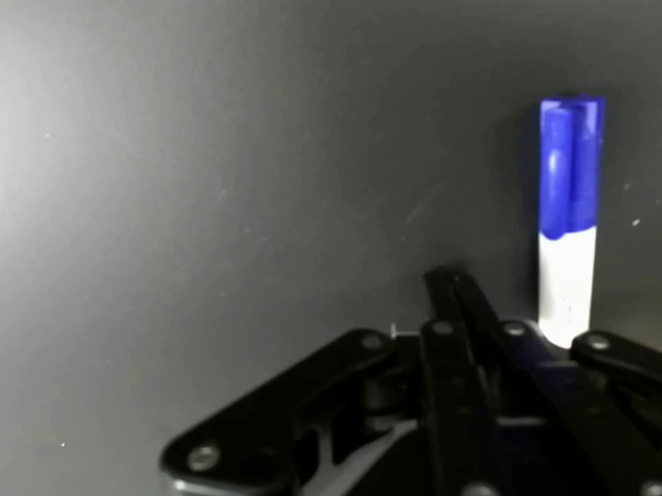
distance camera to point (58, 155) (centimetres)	16.2
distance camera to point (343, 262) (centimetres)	17.1
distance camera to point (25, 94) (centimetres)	15.4
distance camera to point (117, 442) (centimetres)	21.9
